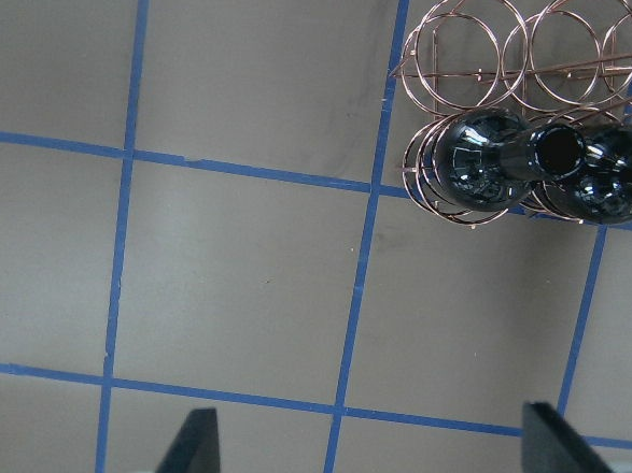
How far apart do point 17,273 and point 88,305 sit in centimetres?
7.7

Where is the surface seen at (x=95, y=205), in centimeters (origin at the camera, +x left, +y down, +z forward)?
(21.9, -3.1, 50.1)

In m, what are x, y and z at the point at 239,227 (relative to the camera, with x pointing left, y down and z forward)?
(0.077, -0.009, 0.502)

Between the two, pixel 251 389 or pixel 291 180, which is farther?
pixel 251 389

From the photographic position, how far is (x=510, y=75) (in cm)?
45.5

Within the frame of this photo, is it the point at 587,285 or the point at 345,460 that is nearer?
the point at 587,285

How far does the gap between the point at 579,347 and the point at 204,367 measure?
15.59 inches

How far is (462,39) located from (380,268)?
0.24 meters

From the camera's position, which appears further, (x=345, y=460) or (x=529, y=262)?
(x=345, y=460)

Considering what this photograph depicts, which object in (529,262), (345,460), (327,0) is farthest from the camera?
(345,460)

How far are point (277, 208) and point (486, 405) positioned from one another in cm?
30.6

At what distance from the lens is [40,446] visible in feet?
1.79

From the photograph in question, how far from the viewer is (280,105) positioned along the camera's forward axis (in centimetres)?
48.2

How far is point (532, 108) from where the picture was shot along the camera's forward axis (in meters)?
0.47

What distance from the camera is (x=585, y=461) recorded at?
110 mm

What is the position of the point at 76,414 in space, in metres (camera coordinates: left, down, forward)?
(0.253, 0.189, 0.537)

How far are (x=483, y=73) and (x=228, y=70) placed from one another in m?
0.24

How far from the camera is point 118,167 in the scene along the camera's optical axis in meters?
0.49

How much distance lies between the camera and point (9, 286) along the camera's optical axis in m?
0.52

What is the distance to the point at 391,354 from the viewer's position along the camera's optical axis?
0.52 m

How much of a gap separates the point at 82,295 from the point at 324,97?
316 millimetres

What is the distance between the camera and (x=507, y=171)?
0.29m

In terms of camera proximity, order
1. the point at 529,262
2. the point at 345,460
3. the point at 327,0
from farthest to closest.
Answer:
the point at 345,460, the point at 529,262, the point at 327,0
